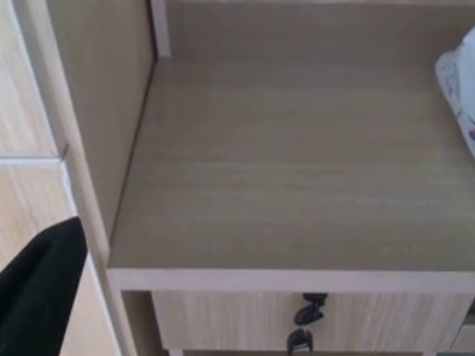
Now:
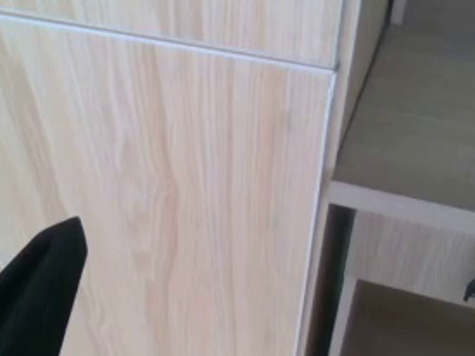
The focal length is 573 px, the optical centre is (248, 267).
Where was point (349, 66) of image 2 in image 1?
[83, 143]
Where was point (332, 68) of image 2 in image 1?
[57, 155]
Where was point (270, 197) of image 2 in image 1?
hidden
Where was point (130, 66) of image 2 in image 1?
out of view
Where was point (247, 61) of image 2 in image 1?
out of view
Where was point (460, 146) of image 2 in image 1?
[249, 187]
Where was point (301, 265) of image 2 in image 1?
[111, 353]
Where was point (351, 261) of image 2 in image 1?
[167, 336]
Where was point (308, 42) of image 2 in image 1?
[17, 132]
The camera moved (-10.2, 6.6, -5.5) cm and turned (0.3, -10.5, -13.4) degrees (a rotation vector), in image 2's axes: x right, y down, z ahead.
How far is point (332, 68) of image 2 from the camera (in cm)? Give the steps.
Same point in image 1: (57, 155)
Lens distortion: small
With the camera's turn undone = (57, 155) rotated by (-0.3, 10.5, 13.4) degrees = (196, 135)
Parallax in x = 196 - 332 = -136 px
Pixels from centre = 196 - 248 = -52 px
Depth = (focal length · move right - pixels from centre · move ahead) / parallax = (573 · (-10.2) - (-52) · (-5.5)) / (-136) = (-5844.6 - 286) / (-136) = -6130.6 / (-136) = 45.1 cm
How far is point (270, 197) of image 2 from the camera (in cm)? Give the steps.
Same point in image 1: hidden, so can't triangulate
Depth ≈ 56.1 cm
